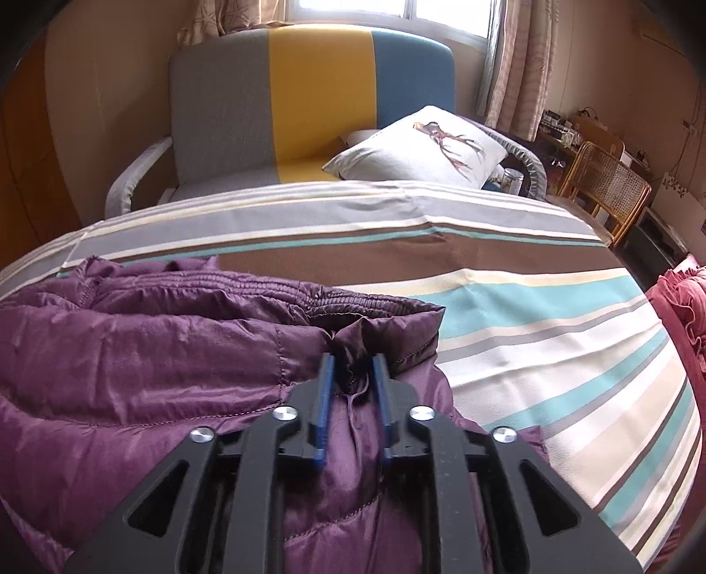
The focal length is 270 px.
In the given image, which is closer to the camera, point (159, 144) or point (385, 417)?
point (385, 417)

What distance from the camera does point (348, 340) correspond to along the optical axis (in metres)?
0.12

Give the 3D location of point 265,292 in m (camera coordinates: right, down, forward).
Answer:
(-0.048, -0.001, 0.145)

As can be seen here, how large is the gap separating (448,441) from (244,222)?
253mm

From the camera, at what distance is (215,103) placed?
0.67 meters

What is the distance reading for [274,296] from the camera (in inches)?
5.72

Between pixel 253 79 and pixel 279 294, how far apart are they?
929 millimetres

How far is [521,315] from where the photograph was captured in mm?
192

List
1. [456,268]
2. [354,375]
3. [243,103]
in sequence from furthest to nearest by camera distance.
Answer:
1. [243,103]
2. [456,268]
3. [354,375]

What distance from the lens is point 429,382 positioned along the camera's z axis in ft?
0.38

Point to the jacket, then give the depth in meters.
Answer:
(154, 353), 0.107 meters

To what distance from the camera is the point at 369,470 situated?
8.9 cm

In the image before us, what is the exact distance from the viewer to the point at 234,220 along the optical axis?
24.9 cm

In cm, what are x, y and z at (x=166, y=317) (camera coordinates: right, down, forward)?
(-10.0, 1.3, 12.0)

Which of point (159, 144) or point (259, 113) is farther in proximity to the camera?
point (259, 113)

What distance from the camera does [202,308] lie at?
130 mm

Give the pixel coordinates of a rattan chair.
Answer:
(609, 185)

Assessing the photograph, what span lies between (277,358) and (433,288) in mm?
133

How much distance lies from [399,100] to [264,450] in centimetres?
111.0

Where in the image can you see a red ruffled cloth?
(679, 309)

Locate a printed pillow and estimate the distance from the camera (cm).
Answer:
(423, 145), 57.0 cm

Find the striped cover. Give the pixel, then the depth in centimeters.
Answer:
(529, 331), 18.2 centimeters
